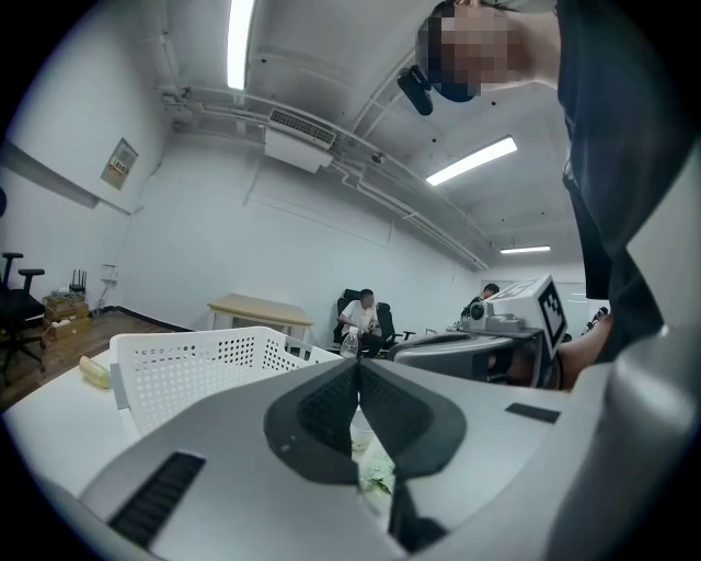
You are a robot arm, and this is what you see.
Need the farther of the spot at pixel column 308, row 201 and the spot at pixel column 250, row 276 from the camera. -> The spot at pixel column 308, row 201.
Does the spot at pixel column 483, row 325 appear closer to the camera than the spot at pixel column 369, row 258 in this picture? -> Yes.
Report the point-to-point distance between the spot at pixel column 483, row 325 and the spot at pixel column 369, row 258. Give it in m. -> 2.94 m.
